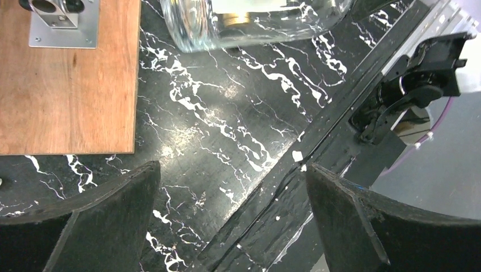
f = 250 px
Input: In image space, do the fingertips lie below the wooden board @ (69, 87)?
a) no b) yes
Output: b
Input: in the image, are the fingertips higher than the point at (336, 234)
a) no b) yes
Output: b
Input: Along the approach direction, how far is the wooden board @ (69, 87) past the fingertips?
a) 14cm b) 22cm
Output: b
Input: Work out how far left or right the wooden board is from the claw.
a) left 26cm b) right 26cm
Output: a
